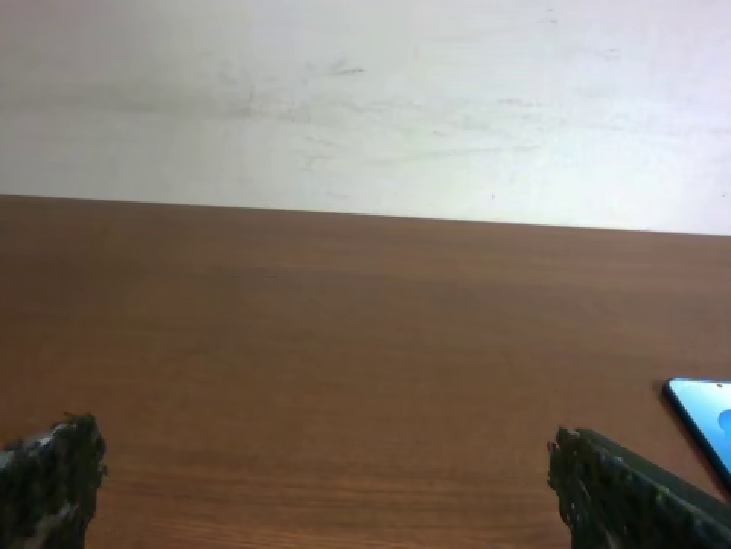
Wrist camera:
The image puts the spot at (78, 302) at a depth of 43 centimeters.
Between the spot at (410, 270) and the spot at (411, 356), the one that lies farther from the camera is the spot at (410, 270).
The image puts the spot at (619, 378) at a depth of 38 centimeters.
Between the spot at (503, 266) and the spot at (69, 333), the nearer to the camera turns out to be the spot at (69, 333).
